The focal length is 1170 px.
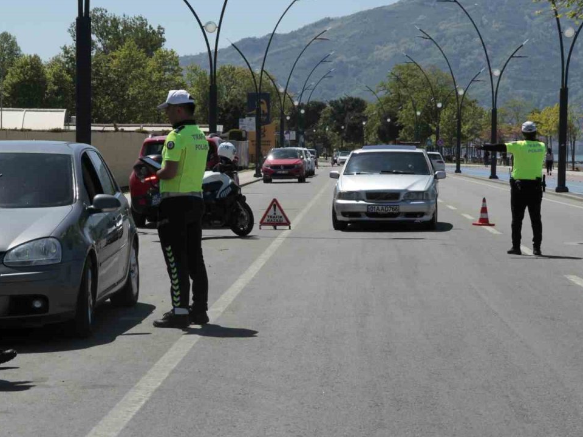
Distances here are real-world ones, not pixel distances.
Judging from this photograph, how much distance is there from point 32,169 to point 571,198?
102 ft

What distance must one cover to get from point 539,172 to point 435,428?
37.8ft

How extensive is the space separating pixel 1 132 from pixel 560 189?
20.2 m

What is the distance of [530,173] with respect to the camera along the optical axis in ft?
54.7

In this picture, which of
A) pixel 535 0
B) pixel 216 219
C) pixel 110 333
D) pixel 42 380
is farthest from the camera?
pixel 535 0

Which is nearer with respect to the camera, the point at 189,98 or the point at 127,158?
the point at 189,98

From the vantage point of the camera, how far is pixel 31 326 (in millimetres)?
8432

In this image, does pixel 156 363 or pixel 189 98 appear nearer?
pixel 156 363

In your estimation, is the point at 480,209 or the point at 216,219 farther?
the point at 480,209

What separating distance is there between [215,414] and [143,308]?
15.3 ft

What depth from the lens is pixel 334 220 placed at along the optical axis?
21.6 meters

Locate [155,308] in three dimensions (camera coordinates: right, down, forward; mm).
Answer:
(-1249, 825, 10749)

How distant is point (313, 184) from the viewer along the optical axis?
5234 centimetres

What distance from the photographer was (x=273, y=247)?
1766cm

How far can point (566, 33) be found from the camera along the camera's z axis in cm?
3976

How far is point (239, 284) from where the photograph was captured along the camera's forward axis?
12.5 meters

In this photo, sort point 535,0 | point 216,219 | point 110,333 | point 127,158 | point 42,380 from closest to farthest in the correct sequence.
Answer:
point 42,380 < point 110,333 < point 216,219 < point 535,0 < point 127,158

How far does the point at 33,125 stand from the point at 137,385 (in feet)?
210

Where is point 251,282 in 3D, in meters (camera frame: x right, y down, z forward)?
(-0.44, 0.70, 12.72)

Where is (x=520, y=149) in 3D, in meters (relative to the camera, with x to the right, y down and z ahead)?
(3.29, -0.99, 16.75)

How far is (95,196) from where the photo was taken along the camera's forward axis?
929cm

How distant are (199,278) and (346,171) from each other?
13603 millimetres

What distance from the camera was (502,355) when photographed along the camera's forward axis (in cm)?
802
